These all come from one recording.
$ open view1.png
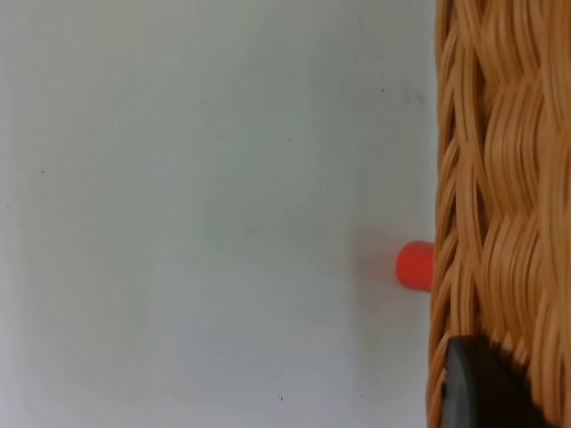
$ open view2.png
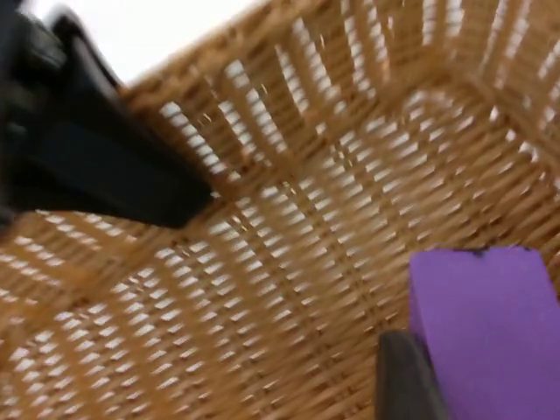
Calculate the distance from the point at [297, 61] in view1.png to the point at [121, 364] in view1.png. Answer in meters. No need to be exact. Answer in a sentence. I'd say 0.18 metres.
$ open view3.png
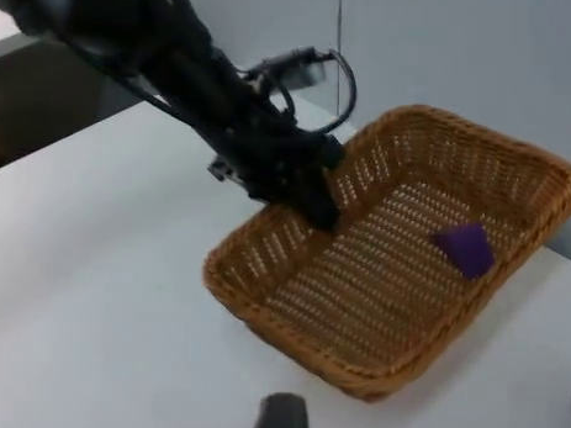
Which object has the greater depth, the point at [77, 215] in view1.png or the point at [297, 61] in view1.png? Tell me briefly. Looks like the point at [297, 61] in view1.png.
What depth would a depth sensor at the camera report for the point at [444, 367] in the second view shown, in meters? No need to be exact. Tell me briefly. 0.10 metres.
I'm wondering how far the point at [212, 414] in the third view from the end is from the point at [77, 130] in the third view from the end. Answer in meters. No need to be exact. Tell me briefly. About 0.15 metres.
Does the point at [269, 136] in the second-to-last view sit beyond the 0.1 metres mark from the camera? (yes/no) yes
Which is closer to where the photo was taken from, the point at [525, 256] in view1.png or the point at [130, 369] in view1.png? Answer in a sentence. The point at [525, 256] in view1.png is nearer.
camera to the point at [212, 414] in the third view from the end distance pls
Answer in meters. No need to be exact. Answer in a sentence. That's 0.27 metres.
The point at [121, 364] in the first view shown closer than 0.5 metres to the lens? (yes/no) yes
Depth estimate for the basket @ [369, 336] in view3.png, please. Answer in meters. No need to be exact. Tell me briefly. Approximately 0.69 metres.
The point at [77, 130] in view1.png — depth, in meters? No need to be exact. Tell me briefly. Estimated at 0.24 metres.
